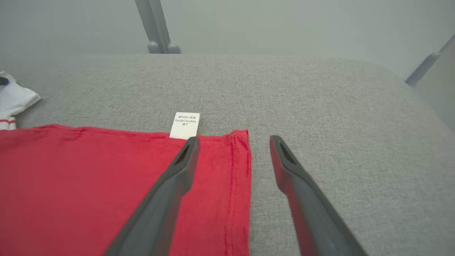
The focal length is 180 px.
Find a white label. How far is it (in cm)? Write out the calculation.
Pixel: (185, 124)
Edge pixels: (183, 139), (186, 112)
Span in the image = sqrt((186 - 183)**2 + (139 - 112)**2) = 27 px
Physical span ~ 3.0 cm
Distance from the camera = focal length * physical span / span in the image = 180 * 3.0 / 27 = 20.0 cm
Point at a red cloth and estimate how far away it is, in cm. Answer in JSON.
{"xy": [89, 185], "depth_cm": 15.3}
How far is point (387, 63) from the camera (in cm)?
62.4
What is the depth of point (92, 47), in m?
0.60
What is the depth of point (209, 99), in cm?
22.6
